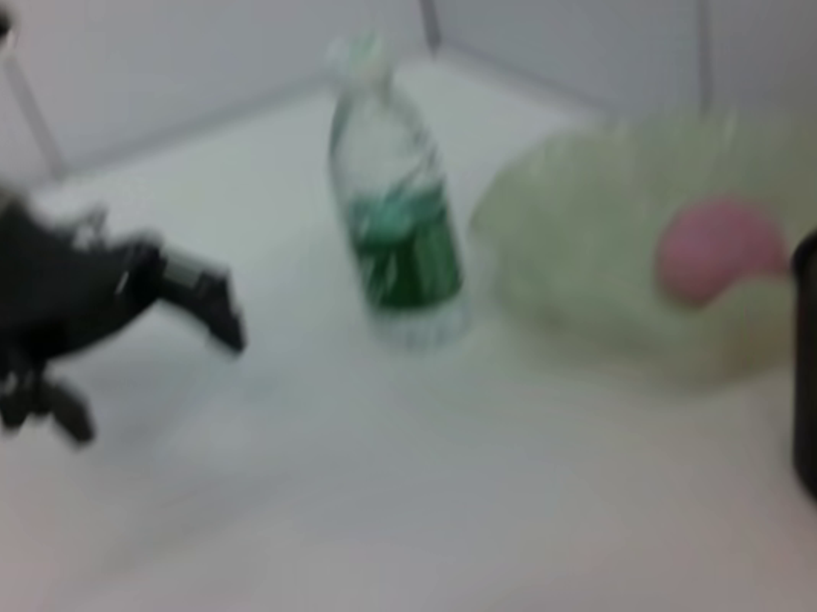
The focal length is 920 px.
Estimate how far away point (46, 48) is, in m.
0.83
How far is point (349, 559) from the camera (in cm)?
40.4
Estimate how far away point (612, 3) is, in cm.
66.9
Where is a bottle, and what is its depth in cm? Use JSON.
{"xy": [387, 176], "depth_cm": 46.2}
